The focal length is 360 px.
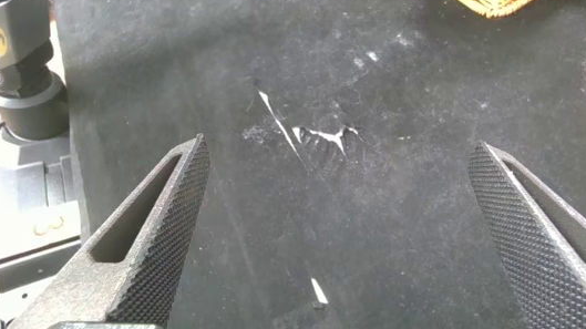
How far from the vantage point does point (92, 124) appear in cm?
45.6

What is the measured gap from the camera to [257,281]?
0.980 feet

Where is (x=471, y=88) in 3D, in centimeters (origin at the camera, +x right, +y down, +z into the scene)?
(16.0, -6.9, 31.4)

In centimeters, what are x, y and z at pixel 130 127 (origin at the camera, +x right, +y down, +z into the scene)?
(-19.0, -4.3, 43.2)

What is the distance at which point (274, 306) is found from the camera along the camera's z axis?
0.285 m

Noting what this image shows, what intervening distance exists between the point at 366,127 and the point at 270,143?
0.094m

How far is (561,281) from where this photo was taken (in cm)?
8.0

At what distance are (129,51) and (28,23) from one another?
12.4 cm

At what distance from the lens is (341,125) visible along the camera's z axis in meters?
0.340

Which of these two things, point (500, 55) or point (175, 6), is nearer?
point (500, 55)

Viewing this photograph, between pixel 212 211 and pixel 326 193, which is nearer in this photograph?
pixel 326 193

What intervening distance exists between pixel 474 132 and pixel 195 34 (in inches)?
14.13

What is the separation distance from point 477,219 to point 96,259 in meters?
0.258

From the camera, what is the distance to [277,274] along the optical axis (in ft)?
0.971

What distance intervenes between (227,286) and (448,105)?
24.8cm

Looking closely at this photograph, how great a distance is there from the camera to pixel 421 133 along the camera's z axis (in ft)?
1.022

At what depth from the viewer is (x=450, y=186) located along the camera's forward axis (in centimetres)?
28.2

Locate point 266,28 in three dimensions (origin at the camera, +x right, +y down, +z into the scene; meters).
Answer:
(-0.031, -0.164, 0.438)

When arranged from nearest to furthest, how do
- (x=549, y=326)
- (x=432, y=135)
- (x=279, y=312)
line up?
(x=549, y=326) → (x=279, y=312) → (x=432, y=135)

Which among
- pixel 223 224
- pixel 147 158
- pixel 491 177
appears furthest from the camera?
pixel 147 158

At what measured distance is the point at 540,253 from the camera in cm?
8.8

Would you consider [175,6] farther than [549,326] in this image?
Yes

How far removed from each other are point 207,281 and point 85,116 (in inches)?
11.52
